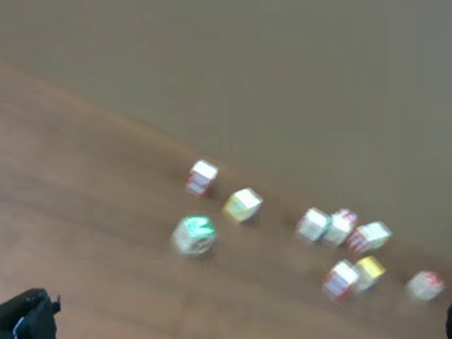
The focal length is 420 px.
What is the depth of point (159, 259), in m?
0.440
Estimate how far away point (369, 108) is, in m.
0.627
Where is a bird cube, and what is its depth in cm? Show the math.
Pixel: (195, 233)
Opposite edges: (172, 236), (216, 236)
Size in the image = 216 − 172 = 44 px
Real size ≈ 5.1 cm
Depth = focal length × real size ÷ size in the image = 420 × 5.1 ÷ 44 = 48.7 cm
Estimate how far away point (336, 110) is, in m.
0.630
